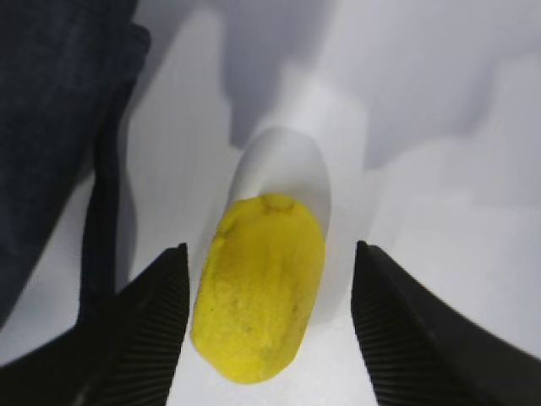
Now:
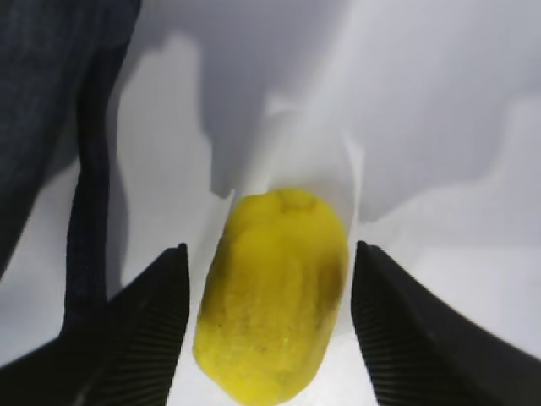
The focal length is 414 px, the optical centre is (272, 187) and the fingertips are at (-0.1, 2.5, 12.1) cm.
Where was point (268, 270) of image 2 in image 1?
[252, 261]
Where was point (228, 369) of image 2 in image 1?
[219, 347]
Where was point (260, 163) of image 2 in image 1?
[250, 172]
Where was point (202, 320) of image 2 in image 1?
[197, 306]
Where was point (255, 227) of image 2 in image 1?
[242, 226]
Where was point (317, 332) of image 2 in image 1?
[294, 314]
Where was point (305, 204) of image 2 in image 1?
[284, 206]
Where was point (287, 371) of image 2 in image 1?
[269, 347]
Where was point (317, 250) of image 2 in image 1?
[294, 245]
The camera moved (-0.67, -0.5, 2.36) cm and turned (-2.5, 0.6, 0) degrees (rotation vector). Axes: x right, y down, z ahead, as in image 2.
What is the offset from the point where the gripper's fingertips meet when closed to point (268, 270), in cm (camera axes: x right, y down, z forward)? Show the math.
Match in image 1: (252, 261)
Lens distortion: small
Corrected for the turn = (252, 261) rotated by (2.5, -0.6, 0) degrees = (248, 243)
Shift in y = 243 - 270 = -27 px
Pixels from centre = 243 - 187 = 56 px
Depth = (focal length * move down - pixels from centre * move ahead) / shift = (414 * (-0.5) - 56 * 2.36) / (-27) = (-207 - 132.16) / (-27) = -339.16 / (-27) = 12.6 cm
Right of the camera = (x - centre x) * depth / focal length = (268 - 272) * 12.6 / 414 = -0.1 cm
Down from the camera = (y - centre y) * depth / focal length = (270 - 187) * 12.6 / 414 = 2.5 cm
Offset = (right, down, depth) - fingertips = (-0.1, 2.5, 12.6) - (-0.1, 2.5, 12.1) = (0.0, 0.0, 0.5) cm
Would the fingertips close on that exact spot? yes
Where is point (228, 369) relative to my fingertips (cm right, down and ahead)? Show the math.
Match in image 1: (219, 347)
Lens distortion: small
Corrected for the turn = (219, 347) rotated by (2.5, -0.6, 0) degrees = (215, 327)
Shift in y = 327 - 369 = -42 px
Pixels from centre = 327 - 187 = 140 px
Depth = (focal length * move down - pixels from centre * move ahead) / shift = (414 * (-0.5) - 140 * 2.36) / (-42) = (-207 - 330.4) / (-42) = -537.4 / (-42) = 12.8 cm
Right of the camera = (x - centre x) * depth / focal length = (228 - 272) * 12.8 / 414 = -1.4 cm
Down from the camera = (y - centre y) * depth / focal length = (369 - 187) * 12.8 / 414 = 5.6 cm
Offset = (right, down, depth) - fingertips = (-1.4, 5.6, 12.8) - (-0.1, 2.5, 12.1) = (-1.3, 3.1, 0.7) cm
Would the fingertips close on that exact spot? no
